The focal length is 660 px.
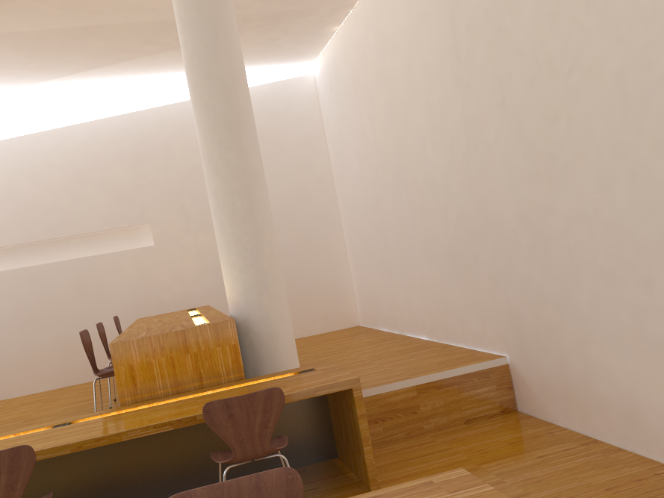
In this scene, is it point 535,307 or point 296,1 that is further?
point 296,1

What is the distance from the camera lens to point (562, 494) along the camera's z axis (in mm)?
3005

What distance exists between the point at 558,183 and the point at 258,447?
2101 mm

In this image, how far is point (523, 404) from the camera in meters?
4.42

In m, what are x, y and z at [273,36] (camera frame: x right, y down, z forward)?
(-0.59, -2.16, 6.77)

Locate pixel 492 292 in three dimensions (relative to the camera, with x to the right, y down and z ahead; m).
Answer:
(1.11, 0.30, 4.57)

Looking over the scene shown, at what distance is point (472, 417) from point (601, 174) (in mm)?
1931

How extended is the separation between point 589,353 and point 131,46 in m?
4.98

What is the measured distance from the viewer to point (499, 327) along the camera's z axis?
4.56 metres

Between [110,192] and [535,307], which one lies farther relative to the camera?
[110,192]

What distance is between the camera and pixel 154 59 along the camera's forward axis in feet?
22.3

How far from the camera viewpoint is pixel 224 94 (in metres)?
4.60

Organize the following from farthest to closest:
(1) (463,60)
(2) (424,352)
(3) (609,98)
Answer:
(2) (424,352), (1) (463,60), (3) (609,98)

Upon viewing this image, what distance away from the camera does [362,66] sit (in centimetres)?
636

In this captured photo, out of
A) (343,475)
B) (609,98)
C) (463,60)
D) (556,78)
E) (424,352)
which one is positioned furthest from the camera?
(424,352)

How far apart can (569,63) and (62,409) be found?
4.83 meters

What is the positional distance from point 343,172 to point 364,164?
0.82 metres

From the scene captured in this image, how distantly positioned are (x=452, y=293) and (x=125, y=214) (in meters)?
4.07

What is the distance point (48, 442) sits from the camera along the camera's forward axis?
3230 mm

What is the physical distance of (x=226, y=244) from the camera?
462 centimetres

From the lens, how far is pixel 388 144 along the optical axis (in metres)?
6.06

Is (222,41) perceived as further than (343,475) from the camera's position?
Yes

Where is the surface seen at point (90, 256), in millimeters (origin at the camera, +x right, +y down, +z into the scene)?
(-2705, 84, 7391)
